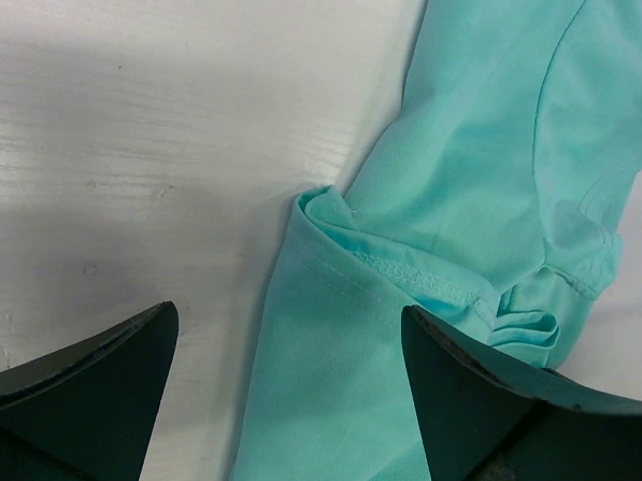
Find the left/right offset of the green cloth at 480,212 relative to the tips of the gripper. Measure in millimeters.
From here, 92 millimeters right.
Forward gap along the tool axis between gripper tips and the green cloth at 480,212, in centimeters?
7.3 centimeters in the pointing direction.
